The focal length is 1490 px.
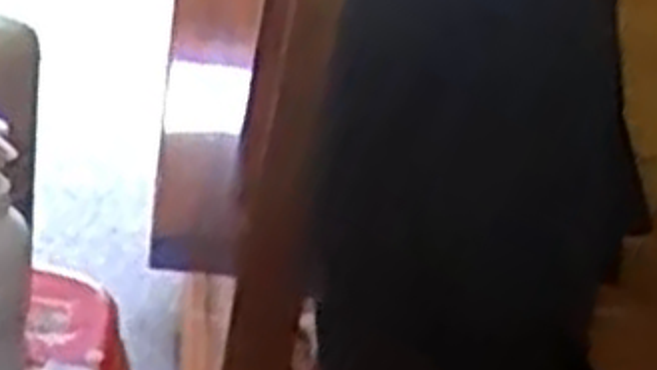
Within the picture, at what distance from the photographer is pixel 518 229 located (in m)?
1.09

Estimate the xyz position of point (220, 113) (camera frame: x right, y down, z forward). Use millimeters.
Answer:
(-105, -70, 1444)

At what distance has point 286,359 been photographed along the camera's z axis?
1374 mm

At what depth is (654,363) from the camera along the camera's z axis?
1.37 meters

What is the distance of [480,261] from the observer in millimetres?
1130

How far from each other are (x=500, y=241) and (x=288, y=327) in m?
0.30

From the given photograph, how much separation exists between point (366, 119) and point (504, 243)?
136 mm

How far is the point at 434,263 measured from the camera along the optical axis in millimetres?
1162

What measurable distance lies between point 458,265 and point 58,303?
0.32 m

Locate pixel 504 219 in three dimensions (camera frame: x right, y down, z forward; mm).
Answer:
(126, 24, 1098)

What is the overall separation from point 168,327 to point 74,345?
761 millimetres

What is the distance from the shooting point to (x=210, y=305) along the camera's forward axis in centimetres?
174.2

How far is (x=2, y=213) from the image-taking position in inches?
39.03

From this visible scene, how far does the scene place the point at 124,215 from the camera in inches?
86.76

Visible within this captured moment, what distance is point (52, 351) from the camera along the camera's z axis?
1.18 m

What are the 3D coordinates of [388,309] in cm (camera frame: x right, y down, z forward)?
(4.7, 9.8, 119.0)

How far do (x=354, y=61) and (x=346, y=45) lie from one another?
0.01m
